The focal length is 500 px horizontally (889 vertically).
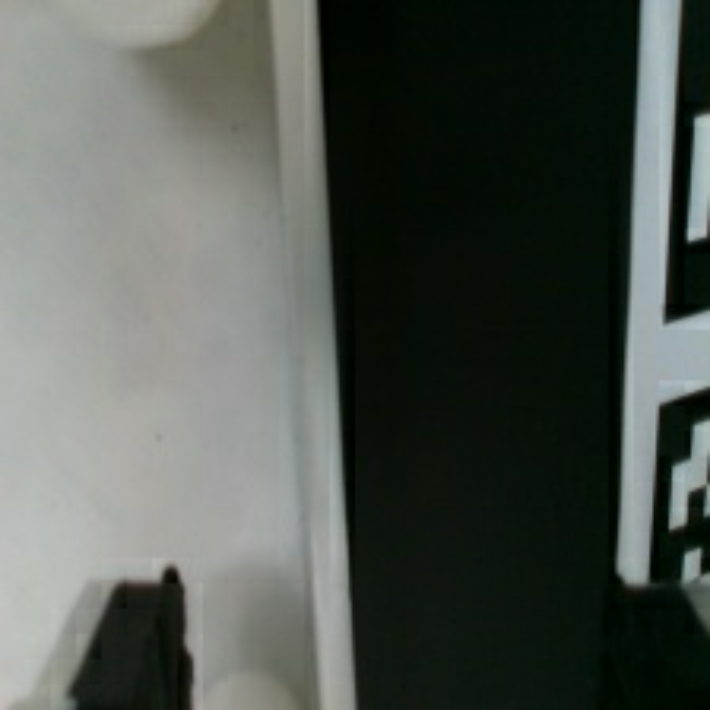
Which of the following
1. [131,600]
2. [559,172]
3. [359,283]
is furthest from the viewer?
[559,172]

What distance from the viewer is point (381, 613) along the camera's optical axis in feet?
0.432

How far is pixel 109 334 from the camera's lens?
0.104 meters

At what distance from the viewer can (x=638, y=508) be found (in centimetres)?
14.5

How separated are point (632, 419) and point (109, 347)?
132 millimetres

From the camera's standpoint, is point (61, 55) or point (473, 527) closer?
point (61, 55)

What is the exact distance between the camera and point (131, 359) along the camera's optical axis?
0.346ft

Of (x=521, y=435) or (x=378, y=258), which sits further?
(x=521, y=435)

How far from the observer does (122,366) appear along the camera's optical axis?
0.105m

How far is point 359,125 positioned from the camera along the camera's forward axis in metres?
0.096

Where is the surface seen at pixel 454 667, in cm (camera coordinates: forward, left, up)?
(14.0, -2.7, -5.0)

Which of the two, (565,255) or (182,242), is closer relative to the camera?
(182,242)

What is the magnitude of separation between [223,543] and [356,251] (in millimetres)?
51

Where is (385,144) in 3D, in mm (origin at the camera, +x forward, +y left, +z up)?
(104, -5, 24)

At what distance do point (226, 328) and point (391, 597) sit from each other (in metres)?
0.059

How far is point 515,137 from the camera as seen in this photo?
11.6cm

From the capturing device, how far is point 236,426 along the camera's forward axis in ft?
0.369

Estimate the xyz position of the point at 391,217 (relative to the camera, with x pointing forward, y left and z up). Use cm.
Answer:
(10.7, -0.7, 1.6)

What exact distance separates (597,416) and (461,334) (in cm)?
4.4

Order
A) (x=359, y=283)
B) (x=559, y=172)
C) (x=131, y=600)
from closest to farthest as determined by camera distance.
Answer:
(x=131, y=600) < (x=359, y=283) < (x=559, y=172)

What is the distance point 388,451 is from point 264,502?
30 millimetres

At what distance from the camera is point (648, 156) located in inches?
4.91

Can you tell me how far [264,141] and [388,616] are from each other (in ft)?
0.246
